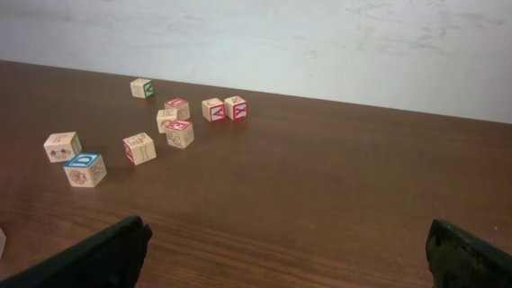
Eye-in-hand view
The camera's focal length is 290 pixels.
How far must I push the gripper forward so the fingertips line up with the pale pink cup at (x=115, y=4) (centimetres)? pale pink cup not visible
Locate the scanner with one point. not in view
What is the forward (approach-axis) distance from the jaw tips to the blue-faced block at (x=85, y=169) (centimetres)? 21.7 cm
